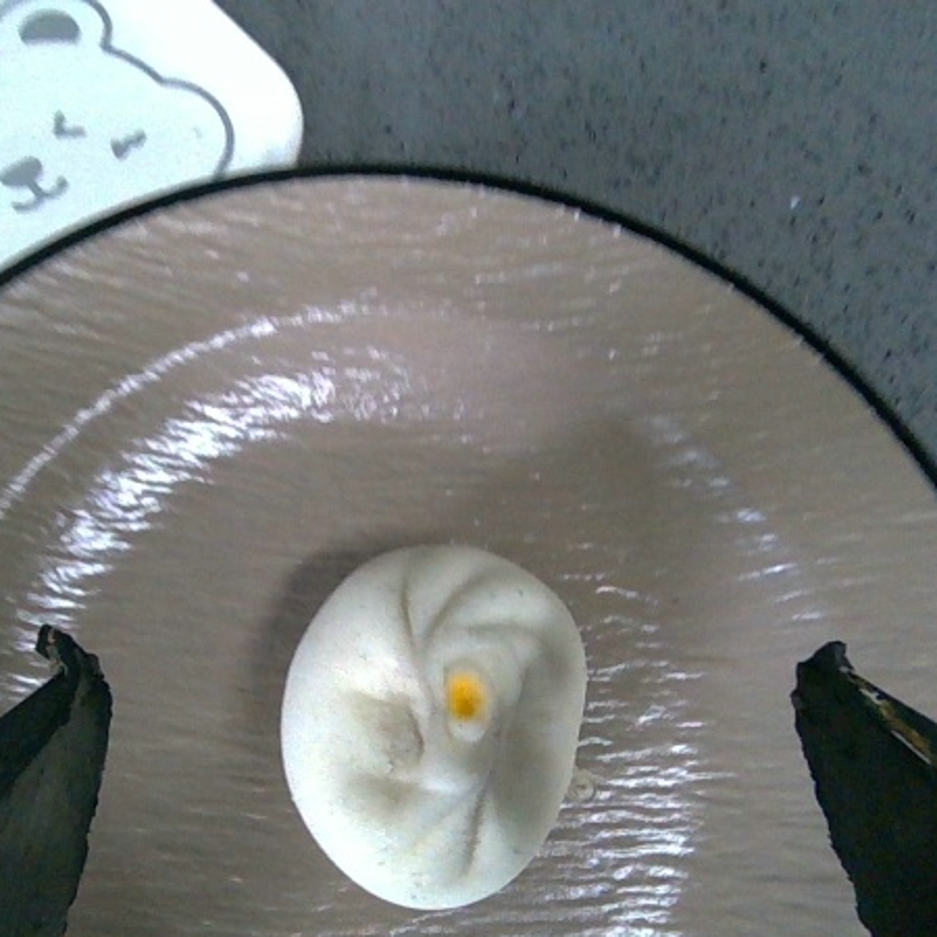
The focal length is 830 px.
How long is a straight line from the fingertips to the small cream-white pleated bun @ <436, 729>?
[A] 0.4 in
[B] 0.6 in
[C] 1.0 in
[C]
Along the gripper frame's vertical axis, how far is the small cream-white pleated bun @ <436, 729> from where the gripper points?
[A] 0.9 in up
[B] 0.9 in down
[B]
